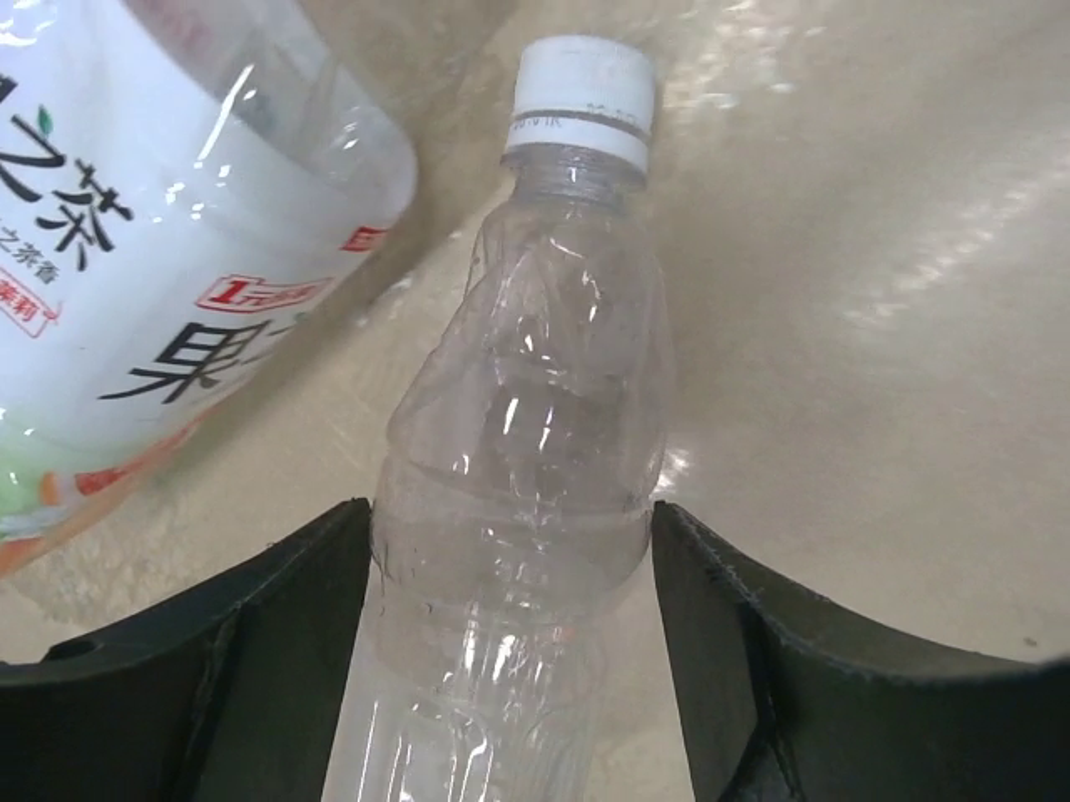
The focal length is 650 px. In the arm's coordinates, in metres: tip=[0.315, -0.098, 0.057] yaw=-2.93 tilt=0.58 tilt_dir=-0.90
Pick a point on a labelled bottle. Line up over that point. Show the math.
Labelled bottle: at (168, 218)
Going straight down, the gripper lands at: (557, 445)
Offset right in the image ≈ -0.049 m
Offset up in the image ≈ 0.065 m
Image right, in the arm's axes = (cos(yaw), sin(yaw)) = (cos(-2.93), sin(-2.93)) = (-0.978, -0.210)
Image up, in the arm's axes = (-sin(yaw), cos(yaw)) = (0.210, -0.978)
Move = offset right × image right + offset up × image up = -0.049 × (-0.978, -0.210) + 0.065 × (0.210, -0.978) = (0.062, -0.053) m
Goal = tip + move = (0.315, -0.098) + (0.062, -0.053) = (0.377, -0.151) m
Distance to move = √(0.062² + (-0.053)²) = 0.082 m
Already lined up (within 0.02 m)? 0.082 ≥ 0.02, so no
